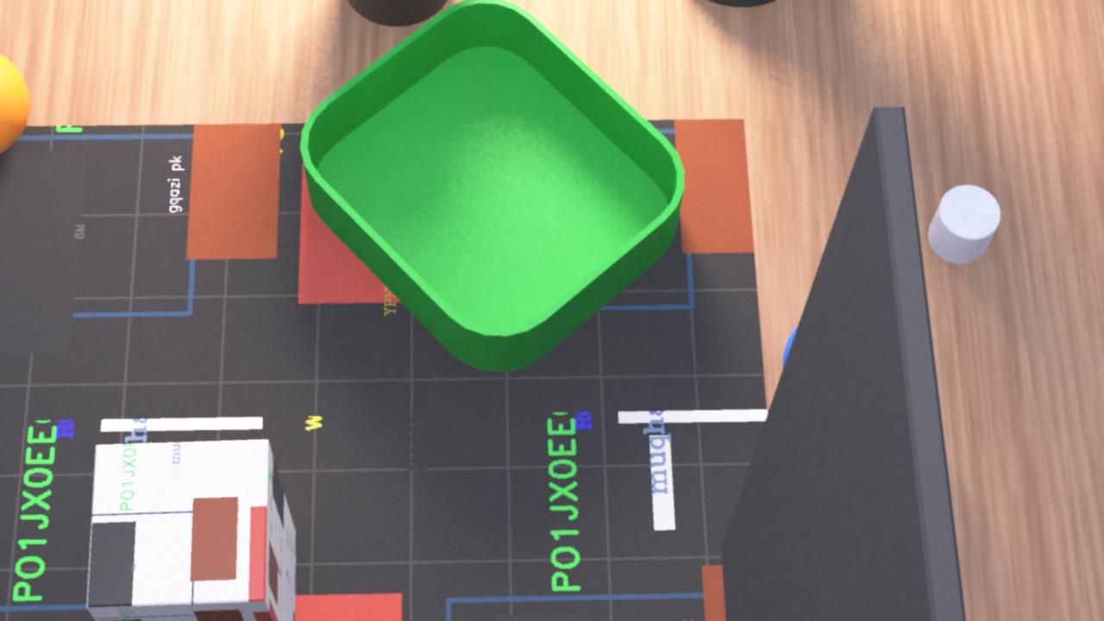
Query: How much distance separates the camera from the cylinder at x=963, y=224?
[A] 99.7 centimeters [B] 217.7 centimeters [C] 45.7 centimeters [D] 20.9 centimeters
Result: [A] 99.7 centimeters
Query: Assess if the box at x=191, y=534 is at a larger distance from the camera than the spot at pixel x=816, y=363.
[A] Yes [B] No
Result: [A] Yes
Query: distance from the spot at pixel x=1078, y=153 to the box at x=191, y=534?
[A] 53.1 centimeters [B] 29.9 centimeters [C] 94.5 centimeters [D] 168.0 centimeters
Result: [A] 53.1 centimeters
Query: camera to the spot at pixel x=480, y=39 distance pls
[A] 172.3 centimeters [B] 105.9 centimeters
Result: [B] 105.9 centimeters
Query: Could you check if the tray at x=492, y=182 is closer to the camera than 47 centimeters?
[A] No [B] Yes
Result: [A] No
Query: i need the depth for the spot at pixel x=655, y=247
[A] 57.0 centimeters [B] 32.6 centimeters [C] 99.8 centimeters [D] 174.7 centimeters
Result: [C] 99.8 centimeters
